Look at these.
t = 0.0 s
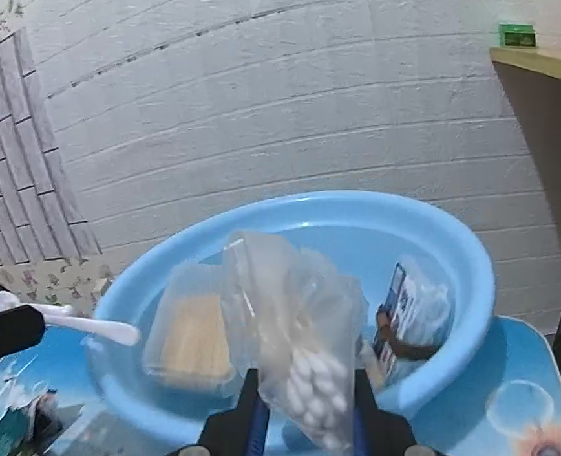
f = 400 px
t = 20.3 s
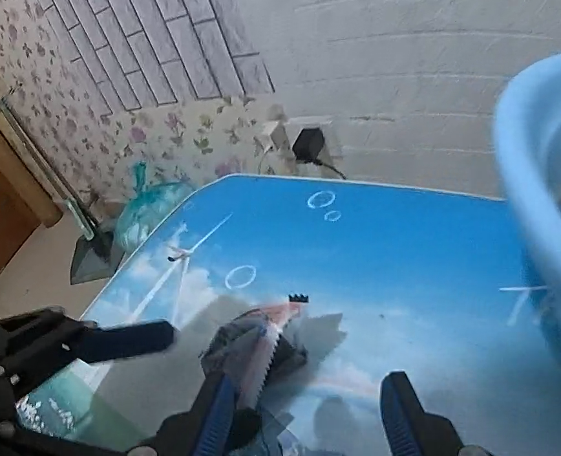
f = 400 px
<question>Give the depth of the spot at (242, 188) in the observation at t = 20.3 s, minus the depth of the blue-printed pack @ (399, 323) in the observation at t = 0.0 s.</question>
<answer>104 mm.</answer>
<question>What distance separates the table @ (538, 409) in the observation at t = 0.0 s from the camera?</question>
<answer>197 mm.</answer>
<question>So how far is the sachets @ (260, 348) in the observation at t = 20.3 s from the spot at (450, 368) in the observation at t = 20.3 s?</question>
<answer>86 mm.</answer>
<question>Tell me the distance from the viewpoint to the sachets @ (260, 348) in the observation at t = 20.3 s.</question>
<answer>161 mm.</answer>
